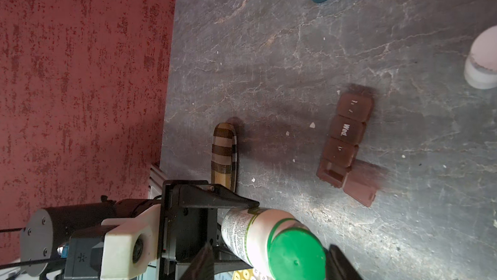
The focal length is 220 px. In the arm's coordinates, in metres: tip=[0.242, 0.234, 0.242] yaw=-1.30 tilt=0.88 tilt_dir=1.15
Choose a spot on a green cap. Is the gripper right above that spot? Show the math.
Green cap: pixel (296, 253)
Going straight down, the gripper lands at: (391, 187)
Gap right in the image ≈ -0.015 m
Gap up in the image ≈ -0.017 m
Image right, in the arm's axes = (cos(yaw), sin(yaw)) = (cos(-1.30), sin(-1.30)) = (0.267, -0.964)
Image up, in the arm's axes = (-sin(yaw), cos(yaw)) = (0.964, 0.267)
Move = gap right * image right + gap up * image up = -0.015 * (0.267, -0.964) + (-0.017) * (0.964, 0.267) = (-0.020, 0.010) m
Target = tip + move = (0.242, 0.234) + (-0.020, 0.010) = (0.222, 0.244) m
Length of the move = sqrt((-0.020)^2 + 0.010^2) = 0.022 m
Lined up (within 0.02 m)? 0.022 >= 0.02, so no
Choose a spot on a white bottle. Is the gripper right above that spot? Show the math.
White bottle: pixel (264, 236)
Going straight down, the gripper lands at: (391, 187)
Gap right in the image ≈ -0.046 m
Gap up in the image ≈ -0.016 m
Image right, in the arm's axes = (cos(yaw), sin(yaw)) = (cos(-1.30), sin(-1.30)) = (0.267, -0.964)
Image up, in the arm's axes = (-sin(yaw), cos(yaw)) = (0.964, 0.267)
Move = gap right * image right + gap up * image up = -0.046 * (0.267, -0.964) + (-0.016) * (0.964, 0.267) = (-0.028, 0.040) m
Target = tip + move = (0.242, 0.234) + (-0.028, 0.040) = (0.214, 0.274) m
Length of the move = sqrt((-0.028)^2 + 0.040^2) = 0.049 m
Lined up (within 0.02 m)? 0.049 >= 0.02, so no
